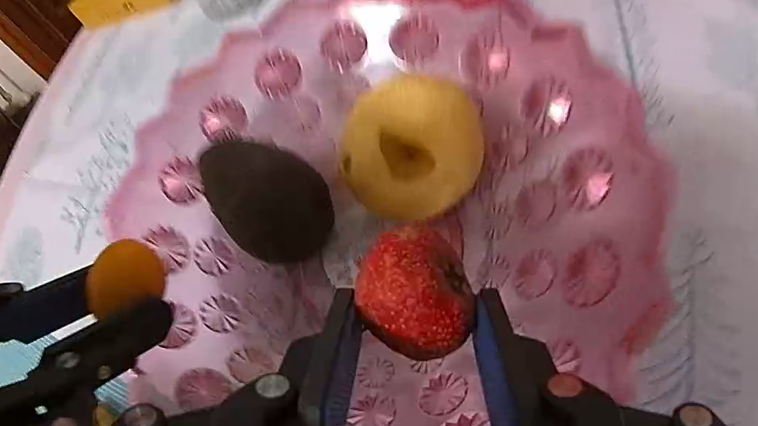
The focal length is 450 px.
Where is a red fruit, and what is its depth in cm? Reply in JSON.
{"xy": [415, 290], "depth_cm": 10.6}
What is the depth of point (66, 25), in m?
0.934
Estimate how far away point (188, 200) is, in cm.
23.3
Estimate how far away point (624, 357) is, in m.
0.131
